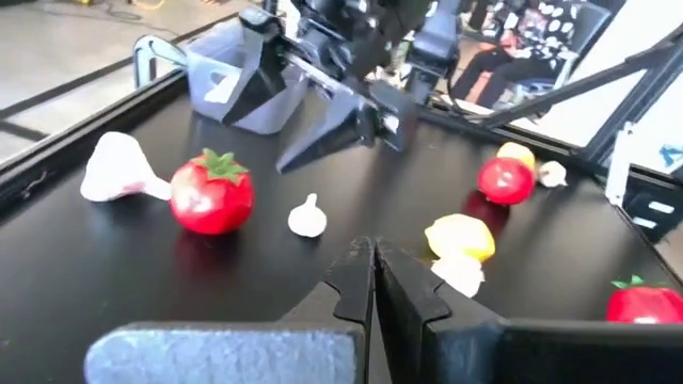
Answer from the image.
> Could you estimate how far the garlic bulb near (306, 222) is from the camera in centimetres? A rough figure will do. Format: JSON
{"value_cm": 33}
> Say which is more distant from the camera: the red tomato near (211, 195) or the toy lemon near (459, 235). Format: JSON
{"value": "toy lemon"}
> Does the width of the garlic bulb near (306, 222) exceed 6cm? Format: JSON
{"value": false}
> how wide would u say the red tomato near (211, 195) is
Measure in centimetres. A rough figure will do. Format: JSON
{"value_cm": 6}
